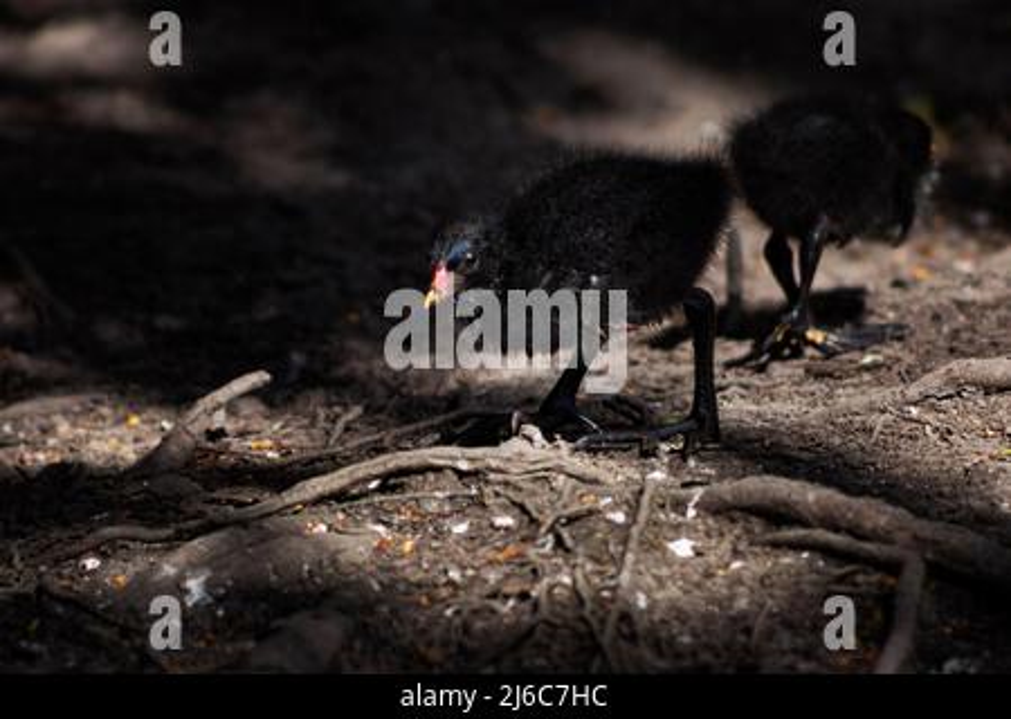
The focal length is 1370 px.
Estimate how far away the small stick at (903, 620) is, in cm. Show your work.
Endpoints: (917, 554), (887, 673)
Physical span ≈ 33.8 cm
Span in the image = √((917 - 887)² + (673 - 554)²) = 123 px
Distance = focal length × physical span / span in the image = 1370 × 33.8 / 123 = 376.5 cm
